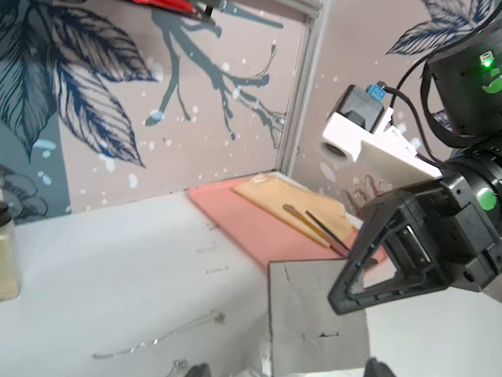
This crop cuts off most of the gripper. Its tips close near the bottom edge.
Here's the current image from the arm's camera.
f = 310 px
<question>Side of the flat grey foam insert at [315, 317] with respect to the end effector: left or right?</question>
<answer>Right</answer>
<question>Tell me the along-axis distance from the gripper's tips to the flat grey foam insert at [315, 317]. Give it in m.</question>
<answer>0.093 m</answer>
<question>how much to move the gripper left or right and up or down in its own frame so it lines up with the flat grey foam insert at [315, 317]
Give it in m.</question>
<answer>Right by 0.020 m and down by 0.075 m</answer>
